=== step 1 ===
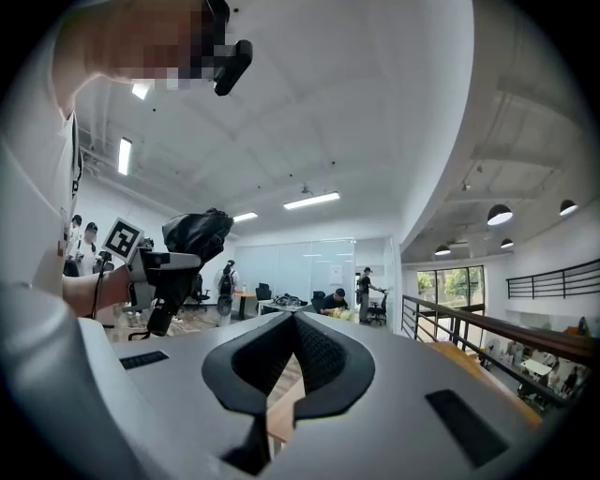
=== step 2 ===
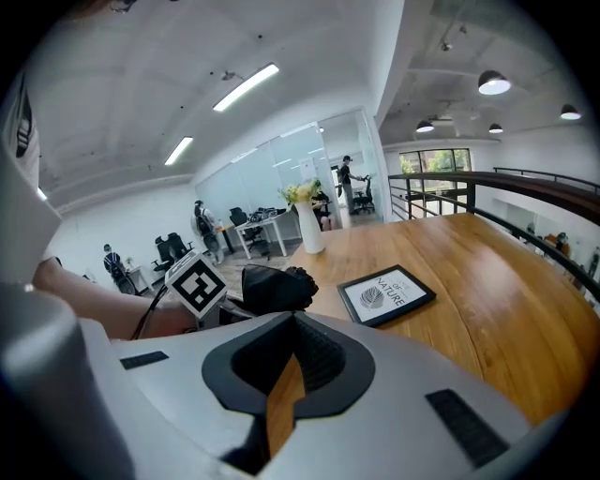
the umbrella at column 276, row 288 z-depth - 0.24 m.
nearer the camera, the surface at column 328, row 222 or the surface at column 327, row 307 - The surface at column 327, row 307.
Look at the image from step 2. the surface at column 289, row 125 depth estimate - 2.49 m.
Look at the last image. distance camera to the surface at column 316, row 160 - 2.63 m.
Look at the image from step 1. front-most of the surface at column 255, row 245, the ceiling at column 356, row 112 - The ceiling at column 356, row 112.
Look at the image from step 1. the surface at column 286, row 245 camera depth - 4.26 m.
